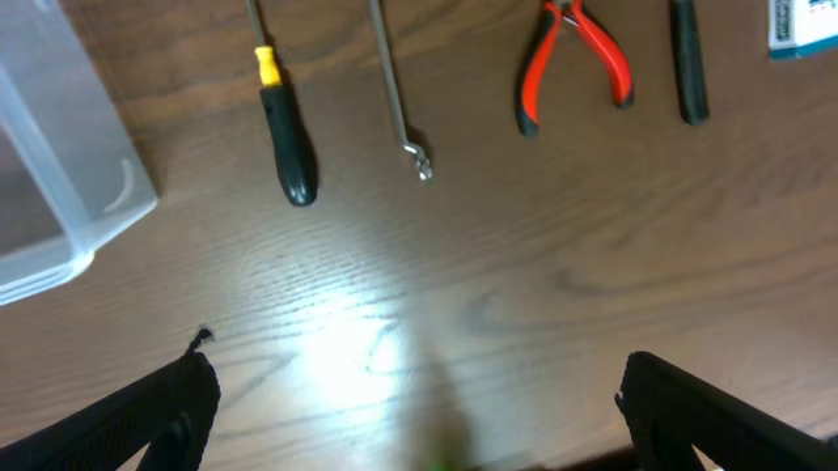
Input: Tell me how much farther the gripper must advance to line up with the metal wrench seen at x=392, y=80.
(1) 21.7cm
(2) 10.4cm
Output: 1
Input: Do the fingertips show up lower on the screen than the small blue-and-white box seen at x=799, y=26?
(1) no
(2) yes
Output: 2
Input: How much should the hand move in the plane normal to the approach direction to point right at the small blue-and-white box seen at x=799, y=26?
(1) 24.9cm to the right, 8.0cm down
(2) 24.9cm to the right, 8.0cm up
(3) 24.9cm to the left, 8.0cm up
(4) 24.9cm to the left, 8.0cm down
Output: 2
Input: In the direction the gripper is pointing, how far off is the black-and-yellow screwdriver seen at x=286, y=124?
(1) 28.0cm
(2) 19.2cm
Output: 2
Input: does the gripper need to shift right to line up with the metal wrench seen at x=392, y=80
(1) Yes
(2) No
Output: 2
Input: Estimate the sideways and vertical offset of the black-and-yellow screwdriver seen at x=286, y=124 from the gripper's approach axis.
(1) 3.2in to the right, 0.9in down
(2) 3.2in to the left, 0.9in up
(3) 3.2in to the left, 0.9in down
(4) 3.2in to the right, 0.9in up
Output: 2
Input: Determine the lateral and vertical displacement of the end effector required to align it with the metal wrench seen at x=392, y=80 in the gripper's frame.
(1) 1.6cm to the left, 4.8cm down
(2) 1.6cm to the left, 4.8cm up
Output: 2
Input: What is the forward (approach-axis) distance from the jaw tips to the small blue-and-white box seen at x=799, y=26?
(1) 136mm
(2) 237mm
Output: 2
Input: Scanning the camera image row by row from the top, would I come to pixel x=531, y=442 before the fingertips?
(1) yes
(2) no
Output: 2
